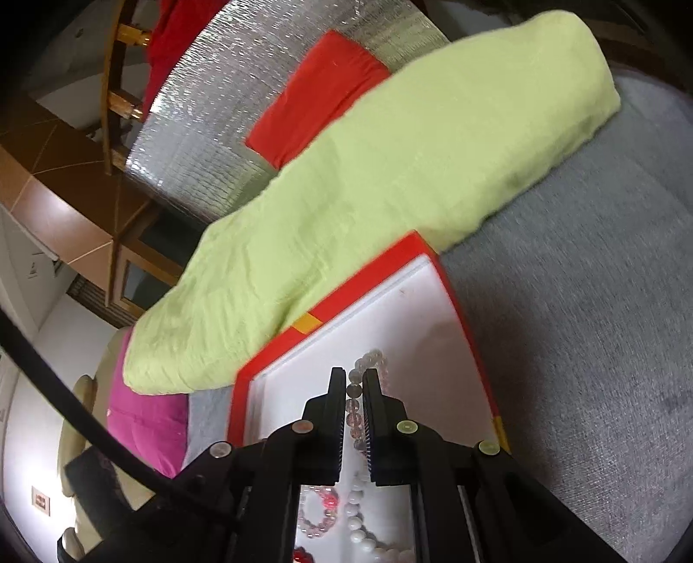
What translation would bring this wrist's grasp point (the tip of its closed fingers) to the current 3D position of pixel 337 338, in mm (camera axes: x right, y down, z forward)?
(-13, -9, 95)

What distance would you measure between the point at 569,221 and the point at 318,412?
17.8 centimetres

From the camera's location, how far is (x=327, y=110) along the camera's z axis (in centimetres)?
49.8

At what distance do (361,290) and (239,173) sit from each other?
0.76 metres

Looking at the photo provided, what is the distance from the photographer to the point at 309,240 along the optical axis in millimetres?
234

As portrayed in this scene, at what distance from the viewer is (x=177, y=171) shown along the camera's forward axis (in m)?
0.67

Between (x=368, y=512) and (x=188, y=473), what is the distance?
0.12 metres

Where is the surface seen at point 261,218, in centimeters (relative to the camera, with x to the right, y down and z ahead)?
(-10.4, -10.1, 28.6)

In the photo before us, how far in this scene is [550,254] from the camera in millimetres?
124

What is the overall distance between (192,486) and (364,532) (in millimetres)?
121

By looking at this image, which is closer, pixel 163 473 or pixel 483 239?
pixel 483 239

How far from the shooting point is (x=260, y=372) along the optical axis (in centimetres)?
29.3

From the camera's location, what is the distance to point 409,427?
77 mm

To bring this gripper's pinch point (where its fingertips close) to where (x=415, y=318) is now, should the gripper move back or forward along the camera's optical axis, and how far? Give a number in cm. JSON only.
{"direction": "forward", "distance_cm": 4.4}

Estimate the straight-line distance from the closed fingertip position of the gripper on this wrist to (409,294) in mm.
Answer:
82

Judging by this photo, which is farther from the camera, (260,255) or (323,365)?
(260,255)

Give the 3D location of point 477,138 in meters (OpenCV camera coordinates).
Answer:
(0.083, -0.110, 0.135)

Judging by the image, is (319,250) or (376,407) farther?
(319,250)

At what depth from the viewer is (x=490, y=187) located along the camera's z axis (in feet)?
0.47

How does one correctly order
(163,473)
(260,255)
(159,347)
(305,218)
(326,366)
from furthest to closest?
1. (163,473)
2. (159,347)
3. (260,255)
4. (305,218)
5. (326,366)

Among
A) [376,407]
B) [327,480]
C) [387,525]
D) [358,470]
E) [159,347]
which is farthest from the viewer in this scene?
[159,347]

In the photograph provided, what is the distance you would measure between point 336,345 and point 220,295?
0.620 ft

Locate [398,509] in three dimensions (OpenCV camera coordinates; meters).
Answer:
(0.026, 0.112, 0.113)

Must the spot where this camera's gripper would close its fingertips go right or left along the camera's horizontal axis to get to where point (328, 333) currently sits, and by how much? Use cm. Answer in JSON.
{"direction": "left", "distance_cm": 2.1}

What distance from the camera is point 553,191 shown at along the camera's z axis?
135mm

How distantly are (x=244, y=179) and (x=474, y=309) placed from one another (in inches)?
32.91

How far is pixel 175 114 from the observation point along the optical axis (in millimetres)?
510
